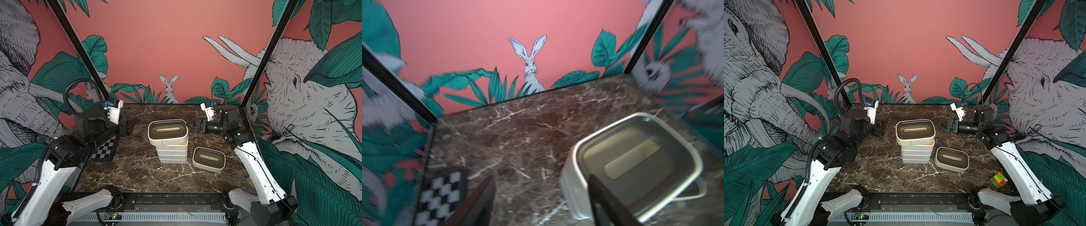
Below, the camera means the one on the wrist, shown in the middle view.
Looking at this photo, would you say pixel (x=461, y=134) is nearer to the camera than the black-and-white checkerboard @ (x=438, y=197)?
no
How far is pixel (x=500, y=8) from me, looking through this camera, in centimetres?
approx. 44.1 centimetres
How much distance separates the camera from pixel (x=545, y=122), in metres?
approx. 0.596 metres
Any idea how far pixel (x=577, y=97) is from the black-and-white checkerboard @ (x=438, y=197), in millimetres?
approx. 675 millimetres
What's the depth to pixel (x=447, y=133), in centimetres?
approx. 58.3 centimetres
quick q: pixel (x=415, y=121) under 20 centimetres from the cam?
no
